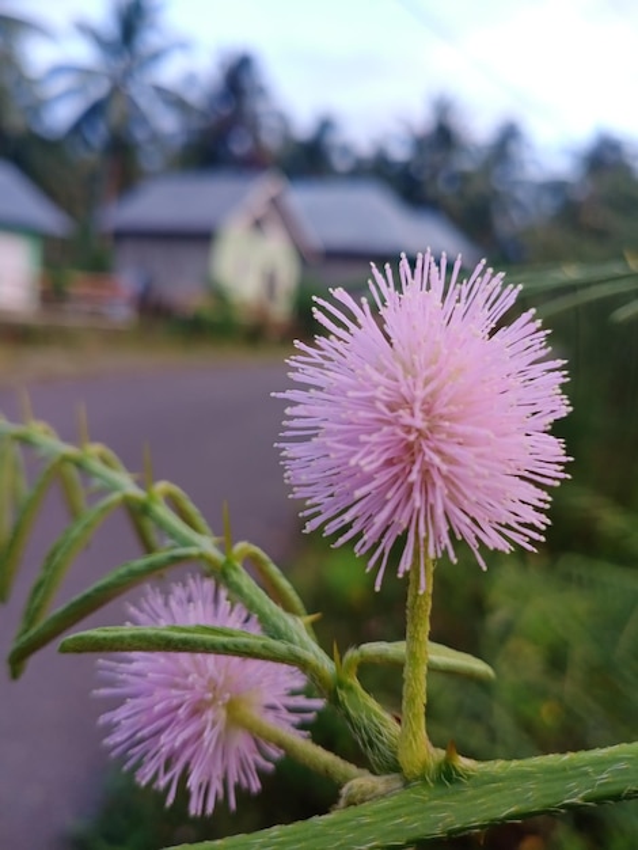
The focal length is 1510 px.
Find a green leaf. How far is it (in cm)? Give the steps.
Pixel: (185, 642)
Edges: (68, 637), (310, 656)
Span in the image = √((310 − 68)² + (656 − 637)²) = 243 px
True span ≈ 1.7 cm
Depth = focal length × true span ÷ span in the image = 1510 × 1.7 ÷ 243 = 10.6 cm
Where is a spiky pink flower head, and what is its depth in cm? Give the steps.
Pixel: (426, 417)
Edges: (421, 588), (429, 254)
Span in the image = √((429 − 421)² + (588 − 254)²) = 334 px
True span ≈ 2.3 cm
Depth = focal length × true span ÷ span in the image = 1510 × 2.3 ÷ 334 = 10.4 cm
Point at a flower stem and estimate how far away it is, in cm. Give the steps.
Pixel: (416, 679)
Edges: (413, 777), (426, 557)
Span in the image = √((426 − 413)² + (777 − 557)²) = 220 px
True span ≈ 1.5 cm
Depth = focal length × true span ÷ span in the image = 1510 × 1.5 ÷ 220 = 10.3 cm
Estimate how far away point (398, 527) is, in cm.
10.3
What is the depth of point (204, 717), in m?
0.105
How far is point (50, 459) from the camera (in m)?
0.107
